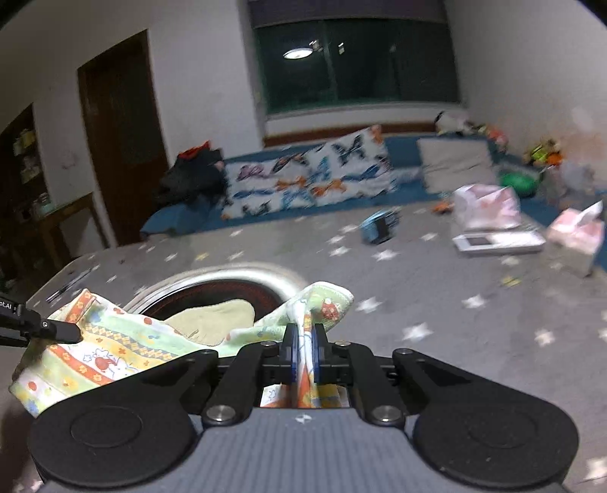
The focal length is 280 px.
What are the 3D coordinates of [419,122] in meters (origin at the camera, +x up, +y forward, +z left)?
(1.196, 2.052, -0.997)

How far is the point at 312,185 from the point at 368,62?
162.8 centimetres

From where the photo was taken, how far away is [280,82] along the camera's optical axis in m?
2.32

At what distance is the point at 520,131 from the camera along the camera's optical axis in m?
1.54

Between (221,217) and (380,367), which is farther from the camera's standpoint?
(221,217)

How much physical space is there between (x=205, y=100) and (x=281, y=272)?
2009mm

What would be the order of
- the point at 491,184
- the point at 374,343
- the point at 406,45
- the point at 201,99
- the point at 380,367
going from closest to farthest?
the point at 380,367
the point at 374,343
the point at 491,184
the point at 201,99
the point at 406,45

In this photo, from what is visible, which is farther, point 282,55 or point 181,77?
point 282,55

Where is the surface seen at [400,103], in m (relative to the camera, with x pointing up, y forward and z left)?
(1.505, 2.245, -0.923)

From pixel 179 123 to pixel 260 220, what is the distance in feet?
3.77

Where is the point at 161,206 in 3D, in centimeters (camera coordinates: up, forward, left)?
(33.1, 149.3, 83.4)

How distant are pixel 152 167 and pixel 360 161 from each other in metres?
1.70

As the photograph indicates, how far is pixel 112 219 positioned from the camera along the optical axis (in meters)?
2.25

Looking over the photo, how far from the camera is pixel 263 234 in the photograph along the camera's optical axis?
54.6 cm

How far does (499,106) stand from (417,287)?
250.5cm

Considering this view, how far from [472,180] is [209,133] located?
196.3 cm

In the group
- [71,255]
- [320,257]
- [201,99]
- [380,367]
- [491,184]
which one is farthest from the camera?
[71,255]

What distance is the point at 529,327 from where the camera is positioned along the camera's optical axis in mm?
217

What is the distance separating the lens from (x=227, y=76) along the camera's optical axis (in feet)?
5.66

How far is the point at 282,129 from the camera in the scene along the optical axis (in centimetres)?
233.1

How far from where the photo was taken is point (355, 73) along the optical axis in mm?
2273

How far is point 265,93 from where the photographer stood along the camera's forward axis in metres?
2.36

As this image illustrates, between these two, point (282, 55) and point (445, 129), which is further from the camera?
point (282, 55)
